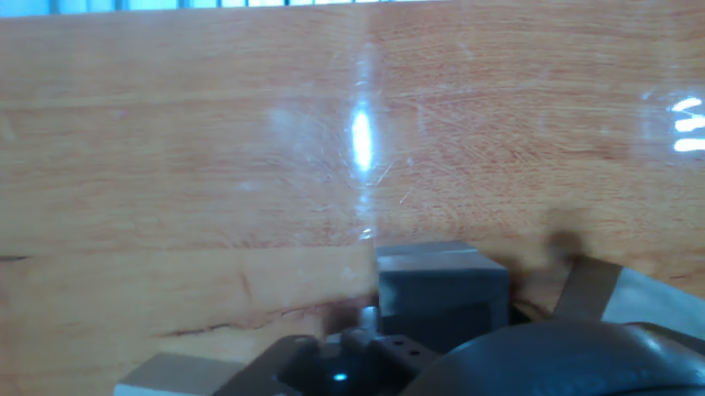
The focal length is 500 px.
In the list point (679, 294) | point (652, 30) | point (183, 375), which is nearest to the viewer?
point (679, 294)

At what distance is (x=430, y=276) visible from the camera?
0.219m

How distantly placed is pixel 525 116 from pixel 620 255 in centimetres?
11.4

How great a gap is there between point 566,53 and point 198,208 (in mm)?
272

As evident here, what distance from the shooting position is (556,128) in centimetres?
33.9

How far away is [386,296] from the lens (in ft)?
0.707

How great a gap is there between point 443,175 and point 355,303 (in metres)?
0.106

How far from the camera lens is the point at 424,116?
0.339 m

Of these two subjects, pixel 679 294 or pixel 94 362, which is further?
pixel 94 362

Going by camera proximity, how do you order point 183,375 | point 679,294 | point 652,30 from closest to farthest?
point 679,294
point 183,375
point 652,30

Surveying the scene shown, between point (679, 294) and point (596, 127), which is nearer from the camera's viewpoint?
point (679, 294)

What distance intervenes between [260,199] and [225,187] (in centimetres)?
2.6

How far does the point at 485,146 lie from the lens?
339mm

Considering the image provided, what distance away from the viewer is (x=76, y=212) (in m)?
0.344

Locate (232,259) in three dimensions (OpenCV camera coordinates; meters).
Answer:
(-0.087, 0.041, 0.343)

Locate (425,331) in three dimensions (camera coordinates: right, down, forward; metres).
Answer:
(0.028, 0.056, 0.211)

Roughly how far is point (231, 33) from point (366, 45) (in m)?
0.092

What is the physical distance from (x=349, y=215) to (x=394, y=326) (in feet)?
0.455

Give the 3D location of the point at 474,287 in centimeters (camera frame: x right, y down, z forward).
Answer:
(5.0, 3.8, 21.8)

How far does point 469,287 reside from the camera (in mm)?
218

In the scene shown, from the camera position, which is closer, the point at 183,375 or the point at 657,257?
the point at 183,375

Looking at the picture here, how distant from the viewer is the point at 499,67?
0.339m

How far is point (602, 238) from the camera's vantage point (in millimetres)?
339
